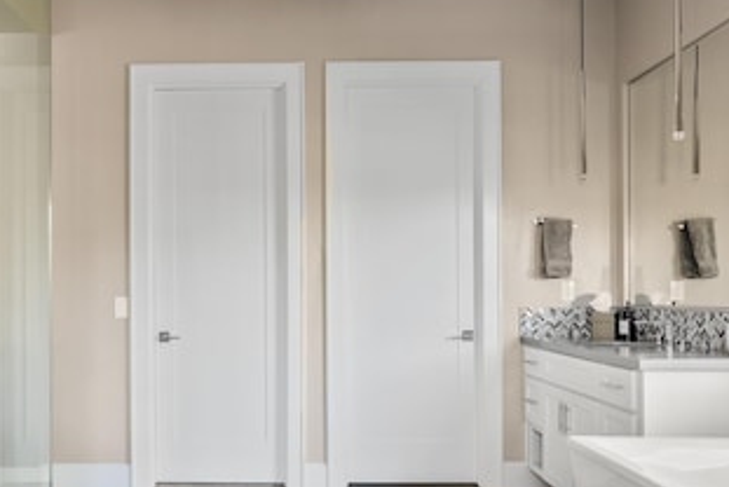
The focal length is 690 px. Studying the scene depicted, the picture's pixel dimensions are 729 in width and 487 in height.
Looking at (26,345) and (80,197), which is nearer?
(26,345)

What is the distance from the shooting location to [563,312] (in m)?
3.95

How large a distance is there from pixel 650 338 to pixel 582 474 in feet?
5.21

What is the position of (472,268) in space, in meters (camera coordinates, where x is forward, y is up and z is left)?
(3.94, -0.15, -0.58)

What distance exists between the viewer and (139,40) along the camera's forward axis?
3.79 metres

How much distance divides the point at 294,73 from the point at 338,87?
26 centimetres

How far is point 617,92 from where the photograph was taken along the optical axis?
408cm

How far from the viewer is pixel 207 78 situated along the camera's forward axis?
3801 millimetres

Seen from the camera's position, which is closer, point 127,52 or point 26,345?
point 26,345

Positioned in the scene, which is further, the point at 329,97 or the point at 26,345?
the point at 329,97

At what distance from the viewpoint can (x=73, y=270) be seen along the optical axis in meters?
3.67

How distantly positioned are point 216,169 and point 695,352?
252 centimetres

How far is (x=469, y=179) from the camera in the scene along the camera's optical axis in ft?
13.0

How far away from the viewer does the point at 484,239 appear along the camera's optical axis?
3898 millimetres

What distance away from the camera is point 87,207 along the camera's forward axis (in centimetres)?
369

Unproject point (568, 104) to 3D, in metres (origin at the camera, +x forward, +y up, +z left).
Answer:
(4.04, 0.76, -1.11)

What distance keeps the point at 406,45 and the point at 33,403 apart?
2.76 meters

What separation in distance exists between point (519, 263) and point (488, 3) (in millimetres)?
1452

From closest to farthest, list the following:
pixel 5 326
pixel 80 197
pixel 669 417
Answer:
pixel 5 326
pixel 669 417
pixel 80 197

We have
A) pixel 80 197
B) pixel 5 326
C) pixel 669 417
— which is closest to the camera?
pixel 5 326

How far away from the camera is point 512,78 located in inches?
158

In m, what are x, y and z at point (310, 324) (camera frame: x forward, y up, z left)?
(3.76, -0.45, 0.31)

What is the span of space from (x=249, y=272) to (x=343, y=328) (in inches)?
24.1
